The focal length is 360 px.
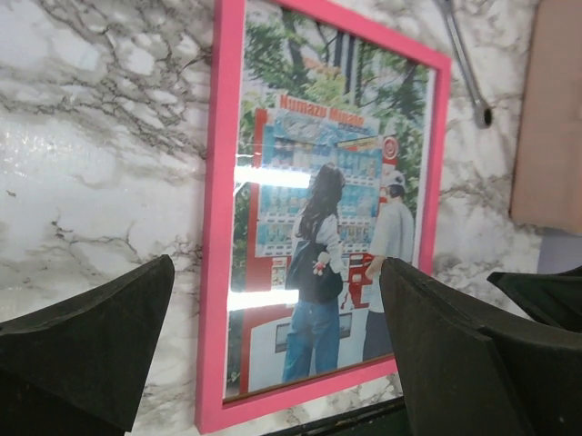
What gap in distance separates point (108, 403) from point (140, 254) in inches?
8.88

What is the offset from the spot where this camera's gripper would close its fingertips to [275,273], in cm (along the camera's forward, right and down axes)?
(23.0, -1.2, 3.6)

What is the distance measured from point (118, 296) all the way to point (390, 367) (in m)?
0.455

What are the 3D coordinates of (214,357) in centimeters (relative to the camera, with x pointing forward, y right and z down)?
(33.4, -7.5, 12.7)

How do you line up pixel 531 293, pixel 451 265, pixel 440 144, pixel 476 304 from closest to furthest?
1. pixel 476 304
2. pixel 531 293
3. pixel 440 144
4. pixel 451 265

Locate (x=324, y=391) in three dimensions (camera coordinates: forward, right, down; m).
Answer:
(0.415, 0.036, 0.198)

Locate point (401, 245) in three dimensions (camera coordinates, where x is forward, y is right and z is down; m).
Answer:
(0.482, 0.146, 0.032)

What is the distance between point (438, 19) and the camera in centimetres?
49.3

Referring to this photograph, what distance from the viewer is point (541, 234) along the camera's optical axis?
743 mm

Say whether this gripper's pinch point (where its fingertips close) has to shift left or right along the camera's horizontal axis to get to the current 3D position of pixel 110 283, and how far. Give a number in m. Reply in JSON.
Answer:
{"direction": "left", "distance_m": 0.051}

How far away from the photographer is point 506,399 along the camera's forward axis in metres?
0.063

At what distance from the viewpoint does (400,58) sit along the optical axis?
446mm

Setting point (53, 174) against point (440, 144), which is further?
point (440, 144)

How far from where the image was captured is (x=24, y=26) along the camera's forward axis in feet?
0.811

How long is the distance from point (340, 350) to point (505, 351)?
1.308ft

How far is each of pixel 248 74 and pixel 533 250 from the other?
694 millimetres

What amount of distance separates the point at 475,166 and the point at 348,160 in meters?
0.283

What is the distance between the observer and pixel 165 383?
32.8cm

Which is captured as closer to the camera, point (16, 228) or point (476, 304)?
point (476, 304)

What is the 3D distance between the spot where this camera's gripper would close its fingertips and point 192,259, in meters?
0.203

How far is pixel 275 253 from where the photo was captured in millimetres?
377

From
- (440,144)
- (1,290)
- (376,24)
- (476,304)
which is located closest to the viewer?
(476,304)

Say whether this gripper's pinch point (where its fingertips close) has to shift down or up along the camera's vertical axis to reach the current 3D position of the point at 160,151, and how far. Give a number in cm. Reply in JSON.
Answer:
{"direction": "up", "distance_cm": 8.0}

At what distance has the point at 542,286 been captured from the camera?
0.359 m

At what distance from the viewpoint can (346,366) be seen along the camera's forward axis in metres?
0.444

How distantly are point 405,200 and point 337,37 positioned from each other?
0.717 ft

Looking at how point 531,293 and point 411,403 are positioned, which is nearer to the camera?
point 411,403
